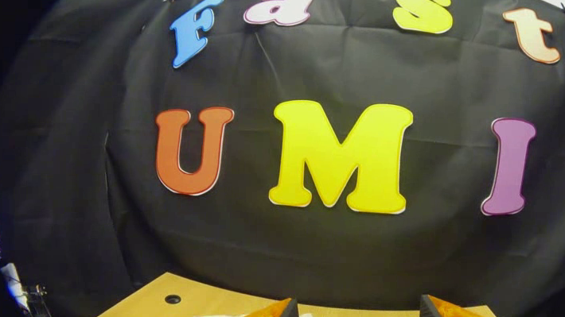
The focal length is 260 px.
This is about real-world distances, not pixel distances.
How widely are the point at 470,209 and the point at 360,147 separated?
37.4cm

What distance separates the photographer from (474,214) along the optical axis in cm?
53.6

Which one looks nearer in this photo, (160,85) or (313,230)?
(313,230)

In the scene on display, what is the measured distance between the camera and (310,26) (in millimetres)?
720

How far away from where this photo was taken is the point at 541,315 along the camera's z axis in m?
0.373

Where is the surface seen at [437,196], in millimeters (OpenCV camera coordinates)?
(408, 111, 576)

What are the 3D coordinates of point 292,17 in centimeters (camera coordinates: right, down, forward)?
(-1.0, -54.6, 74.7)

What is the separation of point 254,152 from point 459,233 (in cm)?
64.9

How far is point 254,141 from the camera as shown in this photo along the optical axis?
2.426 feet

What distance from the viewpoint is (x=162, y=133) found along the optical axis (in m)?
0.833

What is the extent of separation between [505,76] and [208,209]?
1.042 metres

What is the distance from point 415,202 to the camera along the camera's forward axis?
595 millimetres

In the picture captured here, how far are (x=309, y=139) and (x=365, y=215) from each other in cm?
28.2

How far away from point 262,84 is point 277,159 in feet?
0.855

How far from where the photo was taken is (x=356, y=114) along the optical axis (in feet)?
2.161

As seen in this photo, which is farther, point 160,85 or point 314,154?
point 160,85

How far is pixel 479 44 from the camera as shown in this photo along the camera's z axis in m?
0.552

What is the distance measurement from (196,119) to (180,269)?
61.1cm

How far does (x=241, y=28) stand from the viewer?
0.760 metres

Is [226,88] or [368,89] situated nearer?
[368,89]

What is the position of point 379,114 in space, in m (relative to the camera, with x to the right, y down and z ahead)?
(0.251, -0.138, 0.635)
